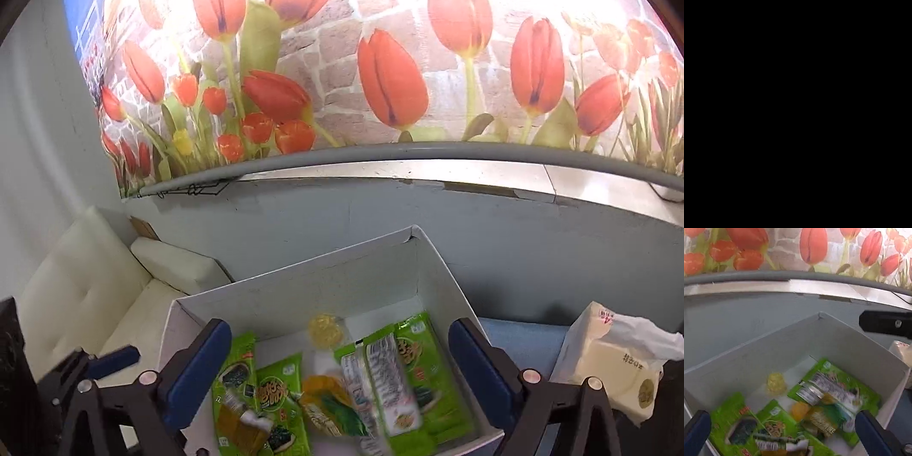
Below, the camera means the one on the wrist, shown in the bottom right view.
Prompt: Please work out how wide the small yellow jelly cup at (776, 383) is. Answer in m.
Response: ~0.035 metres

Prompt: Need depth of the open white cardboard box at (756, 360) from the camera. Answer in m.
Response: ~0.266 metres

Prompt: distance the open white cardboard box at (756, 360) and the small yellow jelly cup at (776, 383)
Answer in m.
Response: ~0.068 metres

